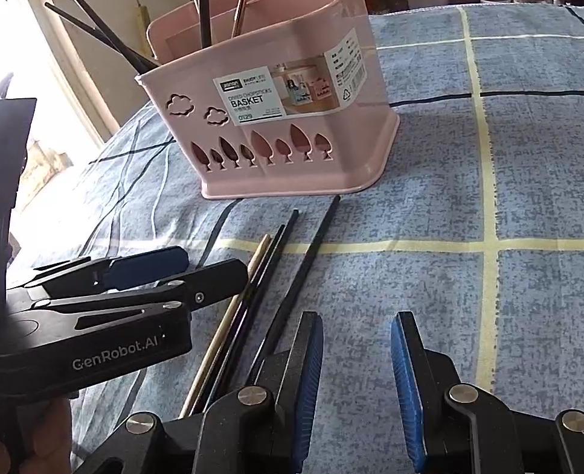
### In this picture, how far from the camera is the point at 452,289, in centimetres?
About 14.8 centimetres.

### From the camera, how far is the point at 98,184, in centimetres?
Its depth is about 42.1 centimetres.

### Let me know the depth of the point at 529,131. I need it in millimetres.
Roughly 194 millimetres from the viewpoint.

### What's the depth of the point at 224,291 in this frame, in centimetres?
I'd estimate 18.0 centimetres.

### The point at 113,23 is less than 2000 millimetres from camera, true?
Yes

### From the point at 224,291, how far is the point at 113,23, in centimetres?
approx 153.2 centimetres

